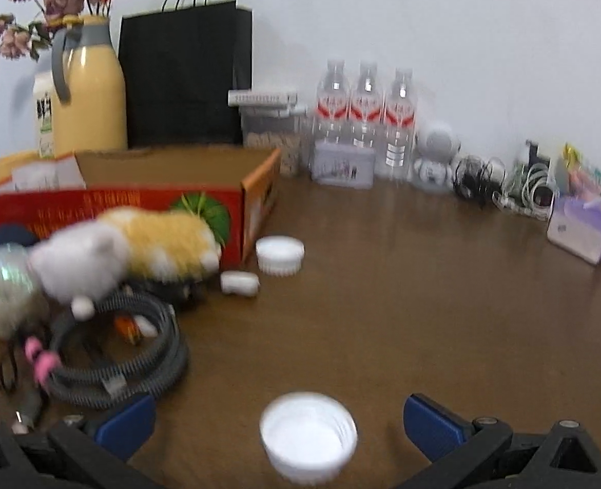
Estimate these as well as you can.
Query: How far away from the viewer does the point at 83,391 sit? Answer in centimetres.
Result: 16.0 centimetres
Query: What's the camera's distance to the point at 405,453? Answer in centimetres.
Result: 15.6 centimetres
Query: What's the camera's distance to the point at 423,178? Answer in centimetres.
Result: 69.7 centimetres
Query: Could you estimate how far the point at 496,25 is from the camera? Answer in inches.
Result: 23.6 inches
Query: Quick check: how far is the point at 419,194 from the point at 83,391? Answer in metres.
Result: 0.589 metres
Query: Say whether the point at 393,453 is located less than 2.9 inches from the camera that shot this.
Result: no
